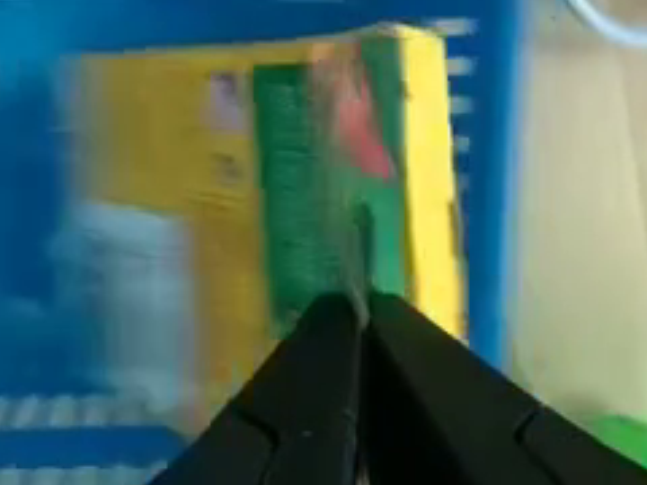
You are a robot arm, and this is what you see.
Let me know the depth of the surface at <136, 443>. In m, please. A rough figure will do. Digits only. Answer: 0.18
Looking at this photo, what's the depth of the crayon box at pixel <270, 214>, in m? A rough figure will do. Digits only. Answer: 0.13
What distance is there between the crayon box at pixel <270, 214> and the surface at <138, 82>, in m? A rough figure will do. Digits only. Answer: 0.04
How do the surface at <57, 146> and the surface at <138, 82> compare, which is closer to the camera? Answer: surface at <138, 82>
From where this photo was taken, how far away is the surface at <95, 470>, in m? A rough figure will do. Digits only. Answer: 0.17
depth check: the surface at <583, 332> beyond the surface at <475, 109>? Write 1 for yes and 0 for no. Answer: 1
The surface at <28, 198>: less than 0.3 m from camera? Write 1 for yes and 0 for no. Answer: 1
